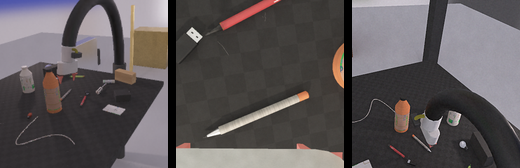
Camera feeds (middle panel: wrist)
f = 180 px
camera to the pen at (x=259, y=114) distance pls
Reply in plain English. The depth is 7.9in.
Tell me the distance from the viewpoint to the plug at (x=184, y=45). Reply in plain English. 6.9in from the camera.
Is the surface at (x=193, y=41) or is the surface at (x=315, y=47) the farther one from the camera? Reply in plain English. That would be the surface at (x=315, y=47).
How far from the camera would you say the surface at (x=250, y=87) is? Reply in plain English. Approximately 8.0in.
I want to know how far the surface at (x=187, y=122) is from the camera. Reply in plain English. The surface at (x=187, y=122) sits about 7.7in away.
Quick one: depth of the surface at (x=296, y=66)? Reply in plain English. The depth is 8.3in.
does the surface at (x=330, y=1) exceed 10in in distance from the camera No.
